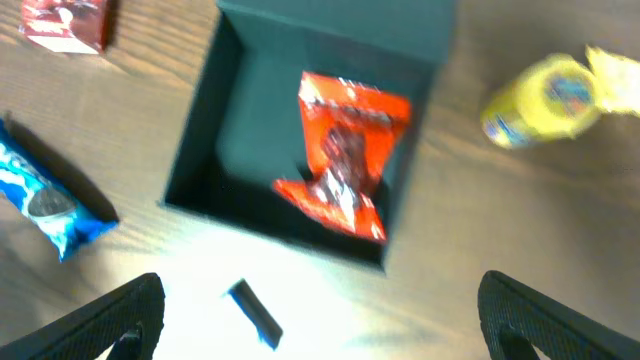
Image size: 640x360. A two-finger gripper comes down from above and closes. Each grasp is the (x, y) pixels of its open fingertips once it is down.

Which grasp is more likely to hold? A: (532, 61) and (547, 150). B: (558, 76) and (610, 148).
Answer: A

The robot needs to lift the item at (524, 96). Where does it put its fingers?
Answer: [[520, 65], [559, 147]]

